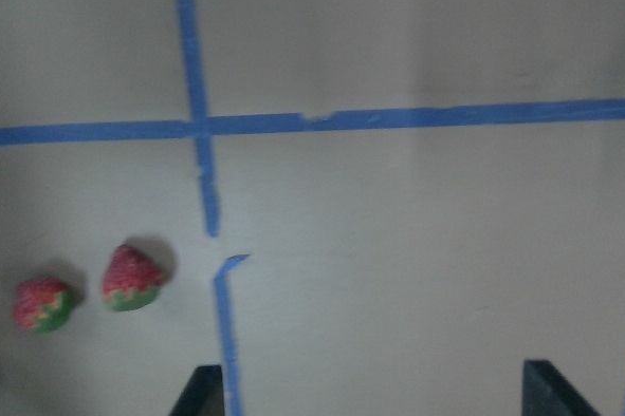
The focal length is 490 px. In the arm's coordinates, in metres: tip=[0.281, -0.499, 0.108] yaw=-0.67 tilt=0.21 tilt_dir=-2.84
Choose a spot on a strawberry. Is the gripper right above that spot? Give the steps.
Strawberry: pixel (132, 281)
Going straight down, the gripper lands at: (380, 246)
Error right in the picture ≈ -0.132 m
Error up in the picture ≈ -0.012 m
Picture right, in the arm's axes = (cos(yaw), sin(yaw)) = (cos(-0.67), sin(-0.67)) = (0.784, -0.621)
Picture up, in the arm's axes = (-sin(yaw), cos(yaw)) = (0.621, 0.784)
Move = error right × picture right + error up × picture up = -0.132 × (0.784, -0.621) + (-0.012) × (0.621, 0.784) = (-0.111, 0.073) m
New position = tip + move = (0.281, -0.499) + (-0.111, 0.073) = (0.170, -0.426) m
Length of the move = √((-0.111)² + 0.073²) = 0.133 m
Lined up (within 0.02 m)? 0.133 ≥ 0.02, so no
